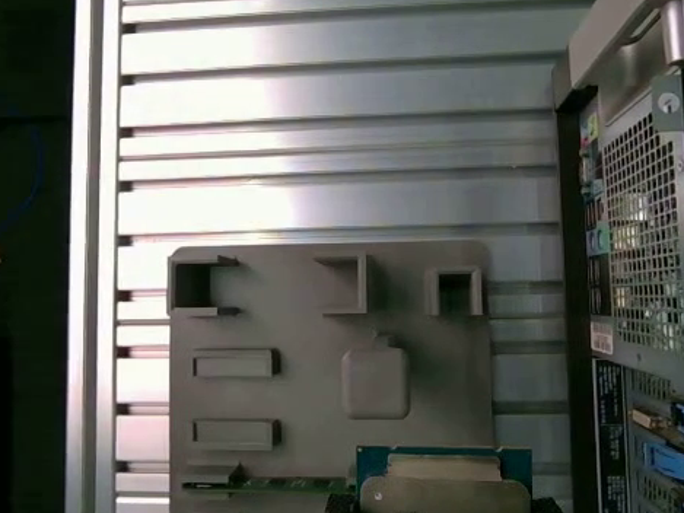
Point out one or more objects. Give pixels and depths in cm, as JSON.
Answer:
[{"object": "tray", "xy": [328, 375], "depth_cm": 38.6}]

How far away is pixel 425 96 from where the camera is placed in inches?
15.72

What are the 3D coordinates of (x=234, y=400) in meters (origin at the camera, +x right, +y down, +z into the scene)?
(-0.072, 0.096, 0.390)

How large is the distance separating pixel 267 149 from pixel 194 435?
0.659ft

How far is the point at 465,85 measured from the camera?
396 millimetres

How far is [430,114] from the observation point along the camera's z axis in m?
0.398

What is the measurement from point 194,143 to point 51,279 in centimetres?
101.4

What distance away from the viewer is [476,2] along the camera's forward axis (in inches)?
15.74

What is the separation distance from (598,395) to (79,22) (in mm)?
446

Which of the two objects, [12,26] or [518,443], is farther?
[12,26]

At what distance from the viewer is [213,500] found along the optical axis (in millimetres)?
384

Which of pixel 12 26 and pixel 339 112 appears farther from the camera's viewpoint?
pixel 12 26

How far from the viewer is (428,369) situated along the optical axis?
381 millimetres

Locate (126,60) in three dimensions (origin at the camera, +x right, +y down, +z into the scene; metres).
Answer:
(-0.159, -0.144, 0.425)

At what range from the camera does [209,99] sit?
16.42 inches

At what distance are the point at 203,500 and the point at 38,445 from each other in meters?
1.075

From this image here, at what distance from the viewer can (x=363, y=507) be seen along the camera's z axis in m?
0.146
